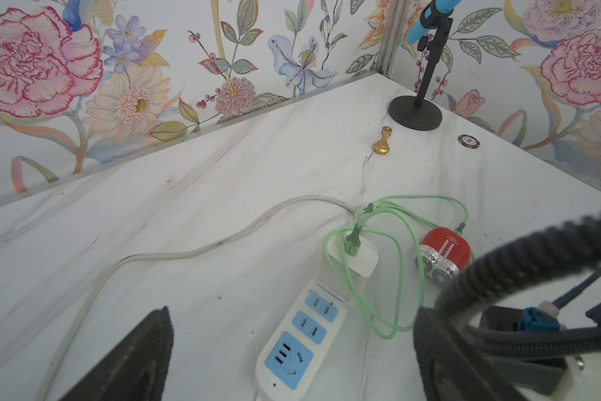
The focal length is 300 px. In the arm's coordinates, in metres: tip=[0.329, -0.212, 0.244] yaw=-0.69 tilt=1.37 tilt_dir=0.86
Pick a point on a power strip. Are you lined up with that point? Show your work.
Power strip: pixel (300, 343)
Going straight down, the gripper lands: below the image
Offset right in the image ≈ 0.020 m
Offset up in the image ≈ 0.076 m
Image right, in the arm's axes = (cos(yaw), sin(yaw)) = (cos(-0.69), sin(-0.69)) = (0.771, -0.637)
Image up, in the arm's axes = (-sin(yaw), cos(yaw)) = (0.637, 0.771)
Move = offset right × image right + offset up × image up = 0.020 × (0.771, -0.637) + 0.076 × (0.637, 0.771) = (0.064, 0.046) m
Goal = tip + move = (0.329, -0.212) + (0.064, 0.046) = (0.393, -0.166) m
Distance to move = √(0.064² + 0.046²) = 0.079 m
Lined up (within 0.02 m)? 0.079 ≥ 0.02, so no
